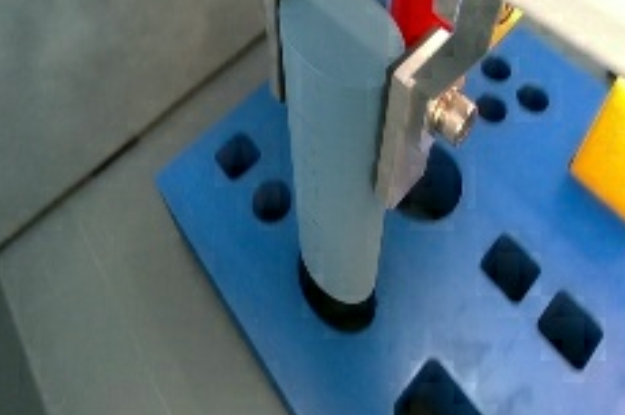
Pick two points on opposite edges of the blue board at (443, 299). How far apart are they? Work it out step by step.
True span ≈ 17.6 cm
Opposite edges: (283, 395), (600, 205)
Apparent span = √((600 - 283)² + (395 - 205)²) = 370 px
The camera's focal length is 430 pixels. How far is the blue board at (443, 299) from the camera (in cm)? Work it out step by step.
Distance from the camera = focal length × true span / apparent span = 430 × 17.6 / 370 = 20.5 cm
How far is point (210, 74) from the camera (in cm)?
34.2
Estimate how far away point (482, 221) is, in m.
0.219
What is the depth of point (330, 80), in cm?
12.0
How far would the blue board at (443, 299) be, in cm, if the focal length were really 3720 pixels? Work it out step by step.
Distance from the camera = focal length × true span / apparent span = 3720 × 17.6 / 370 = 177.0 cm
